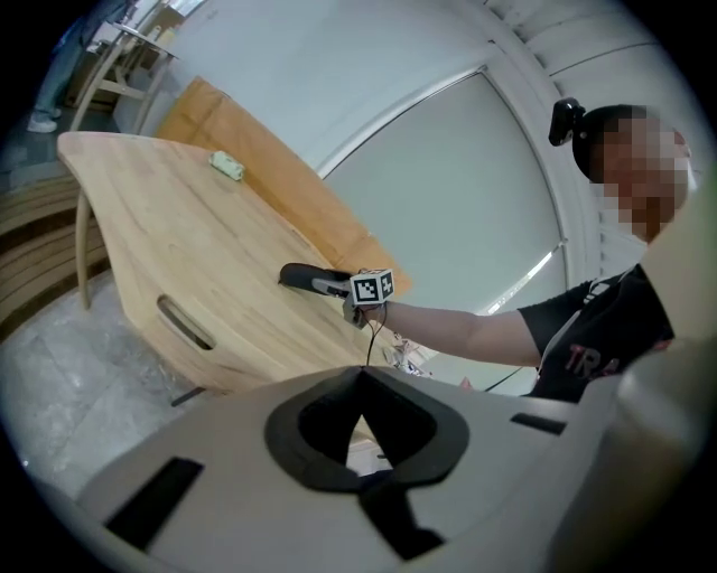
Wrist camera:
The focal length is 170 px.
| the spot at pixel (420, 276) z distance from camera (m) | 1.24 |
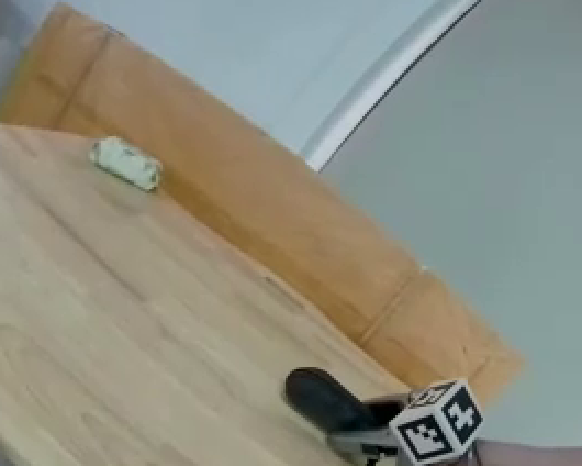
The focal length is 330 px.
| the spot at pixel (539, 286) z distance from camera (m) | 0.89 |
